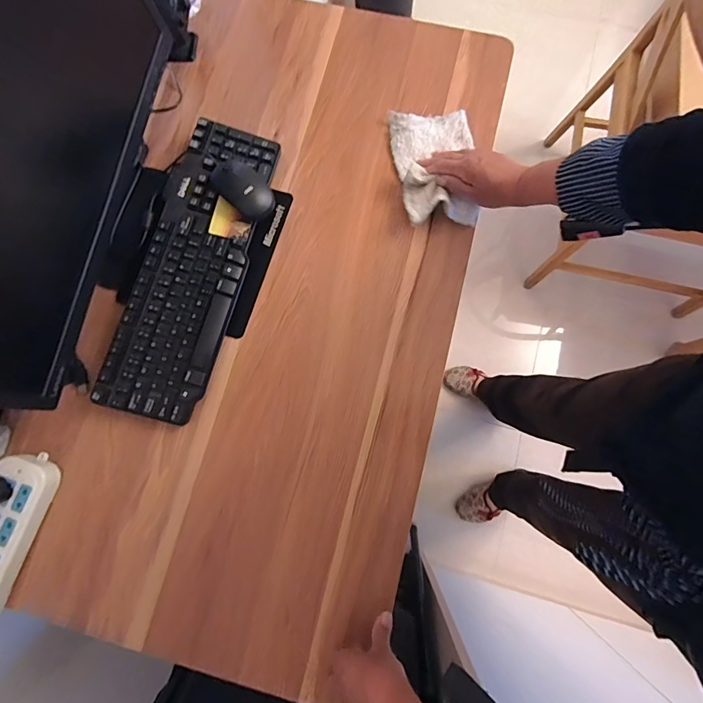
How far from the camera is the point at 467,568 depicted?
44.77 inches

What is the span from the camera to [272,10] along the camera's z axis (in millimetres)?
665

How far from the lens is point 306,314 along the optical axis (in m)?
0.570

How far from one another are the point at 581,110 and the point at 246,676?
1.561m

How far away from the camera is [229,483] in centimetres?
54.4

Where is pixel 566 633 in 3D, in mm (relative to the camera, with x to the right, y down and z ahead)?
(425, 556, 794)

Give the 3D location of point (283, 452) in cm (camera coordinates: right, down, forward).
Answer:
(-9.4, 14.0, 56.0)

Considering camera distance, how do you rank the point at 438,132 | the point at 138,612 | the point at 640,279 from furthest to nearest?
the point at 640,279
the point at 438,132
the point at 138,612

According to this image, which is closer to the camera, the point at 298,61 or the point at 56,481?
the point at 56,481

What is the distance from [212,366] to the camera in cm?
54.8

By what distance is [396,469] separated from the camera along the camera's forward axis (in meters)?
0.539

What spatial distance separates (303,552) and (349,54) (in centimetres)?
76.4

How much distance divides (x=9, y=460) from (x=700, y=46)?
118.1cm

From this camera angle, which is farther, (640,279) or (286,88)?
(640,279)

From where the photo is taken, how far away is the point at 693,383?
0.319 metres

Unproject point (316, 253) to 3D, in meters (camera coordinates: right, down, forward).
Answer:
(-0.051, -0.143, 0.581)

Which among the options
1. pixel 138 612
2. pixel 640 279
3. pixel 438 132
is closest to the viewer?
pixel 138 612

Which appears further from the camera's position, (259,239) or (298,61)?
(298,61)

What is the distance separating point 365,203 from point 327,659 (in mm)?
604

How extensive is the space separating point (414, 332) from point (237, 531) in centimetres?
35.8

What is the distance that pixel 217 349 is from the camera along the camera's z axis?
1.818ft

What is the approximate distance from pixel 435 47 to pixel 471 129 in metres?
0.164

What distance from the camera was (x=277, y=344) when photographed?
0.565 meters
